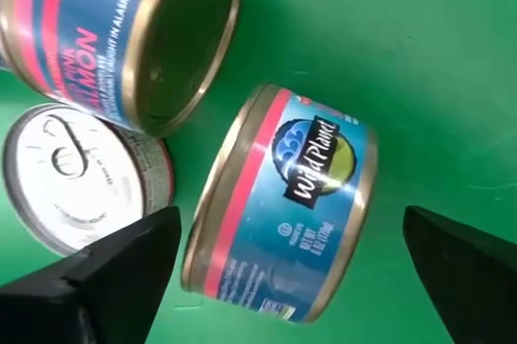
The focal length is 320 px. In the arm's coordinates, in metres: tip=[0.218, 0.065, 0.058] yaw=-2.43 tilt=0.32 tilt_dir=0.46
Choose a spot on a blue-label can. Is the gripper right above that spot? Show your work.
Blue-label can: pixel (117, 48)
Where the gripper would land: (298, 218)
Offset right in the picture ≈ -0.047 m
Offset up in the picture ≈ 0.054 m
Picture right, in the arm's axes = (cos(yaw), sin(yaw)) = (cos(-2.43), sin(-2.43)) = (-0.757, -0.653)
Picture up, in the arm's axes = (-sin(yaw), cos(yaw)) = (0.653, -0.757)
Move = offset right × picture right + offset up × picture up = -0.047 × (-0.757, -0.653) + 0.054 × (0.653, -0.757) = (0.071, -0.010) m
Goal = tip + move = (0.218, 0.065) + (0.071, -0.010) = (0.289, 0.055) m
Distance to move = √(0.071² + (-0.010)²) = 0.072 m
Lined up (within 0.02 m)? 0.072 ≥ 0.02, so no
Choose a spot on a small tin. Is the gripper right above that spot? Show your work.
Small tin: pixel (285, 198)
Where the gripper would land: (298, 218)
Offset right in the picture ≈ 0.000 m
Offset up in the picture ≈ 0.014 m
Picture right, in the arm's axes = (cos(yaw), sin(yaw)) = (cos(-2.43), sin(-2.43)) = (-0.757, -0.653)
Picture up, in the arm's axes = (-sin(yaw), cos(yaw)) = (0.653, -0.757)
Move = offset right × picture right + offset up × picture up = 0.000 × (-0.757, -0.653) + 0.014 × (0.653, -0.757) = (0.009, -0.011) m
Goal = tip + move = (0.218, 0.065) + (0.009, -0.011) = (0.227, 0.054) m
Distance to move = √(0.009² + (-0.011)²) = 0.014 m
Lined up (within 0.02 m)? 0.014 < 0.02, so yes
